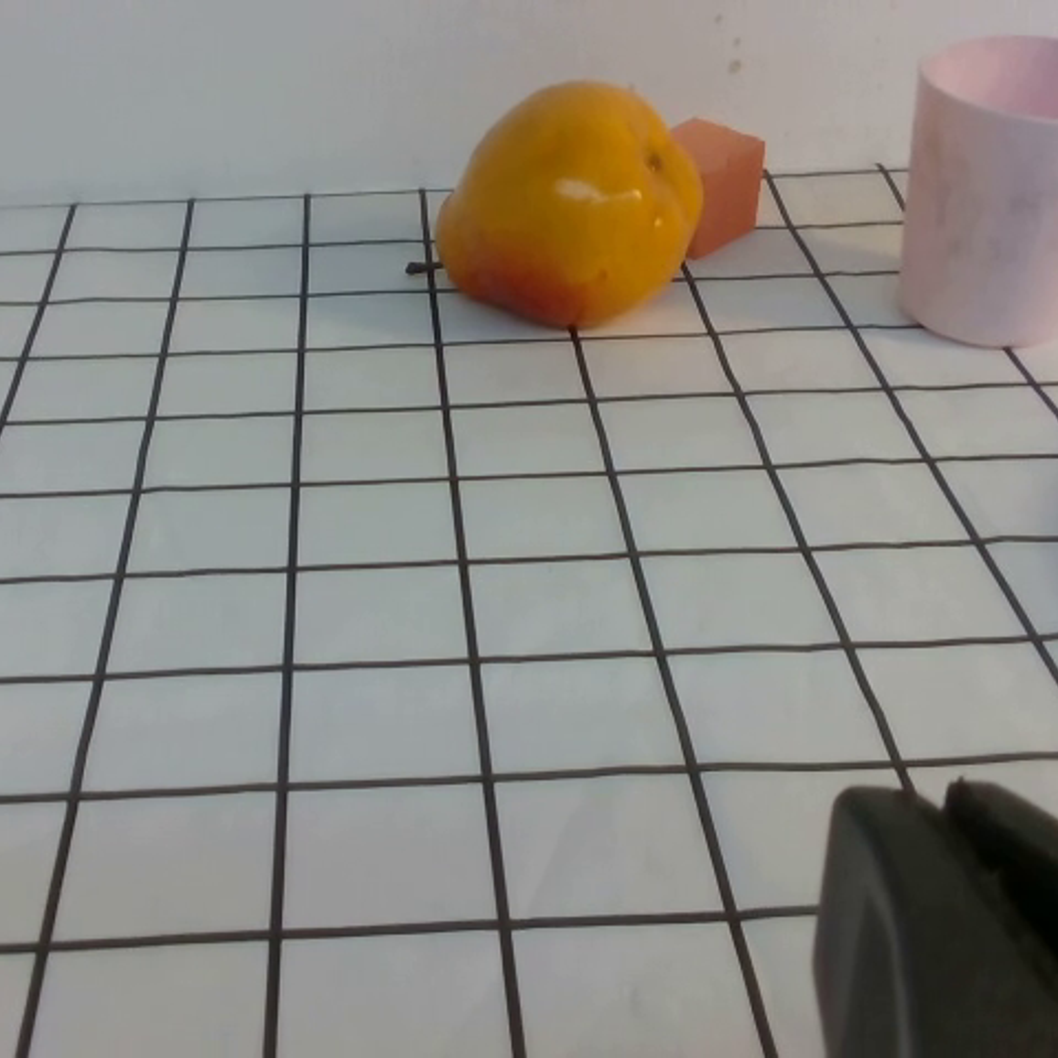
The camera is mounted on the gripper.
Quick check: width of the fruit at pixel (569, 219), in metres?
0.081 metres
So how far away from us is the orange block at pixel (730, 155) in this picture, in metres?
0.515 metres
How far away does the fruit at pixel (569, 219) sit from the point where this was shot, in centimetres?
44.4 centimetres
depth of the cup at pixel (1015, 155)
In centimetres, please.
42.3 centimetres
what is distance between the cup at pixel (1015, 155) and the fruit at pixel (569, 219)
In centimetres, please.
13.9 centimetres
